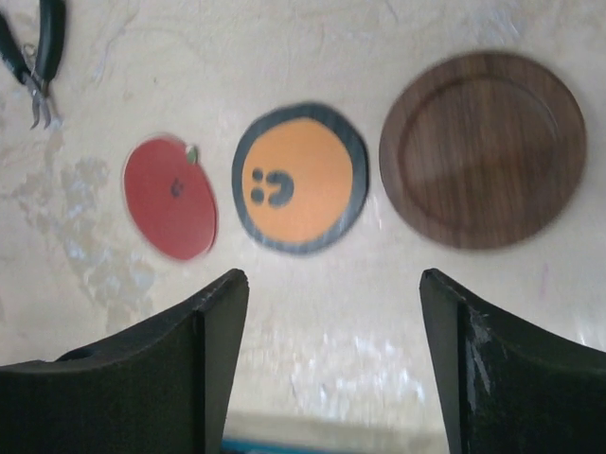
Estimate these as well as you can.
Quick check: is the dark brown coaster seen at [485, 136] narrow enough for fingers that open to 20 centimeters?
yes
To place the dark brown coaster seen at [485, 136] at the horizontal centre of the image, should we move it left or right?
left
